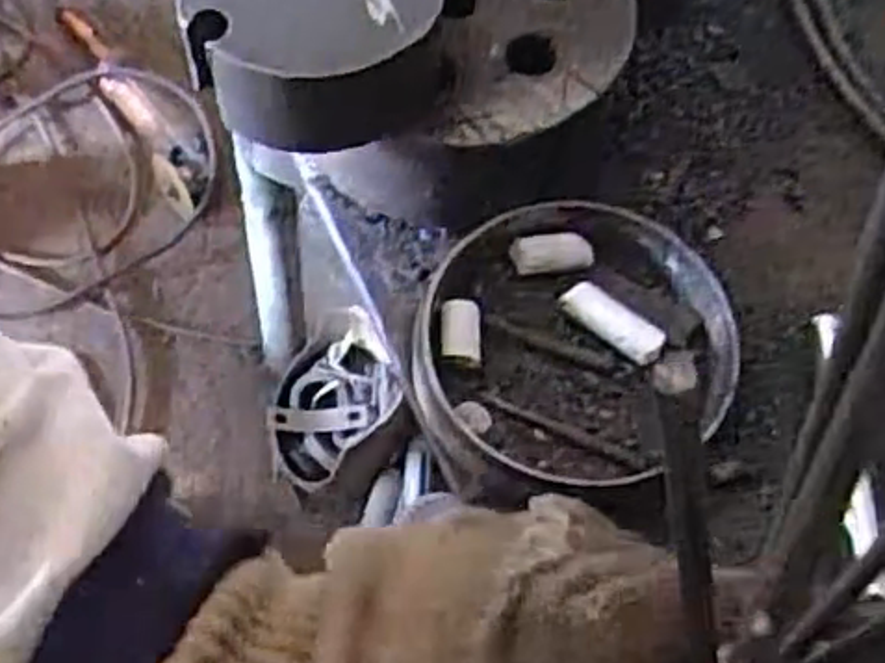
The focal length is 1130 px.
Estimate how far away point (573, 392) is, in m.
0.331
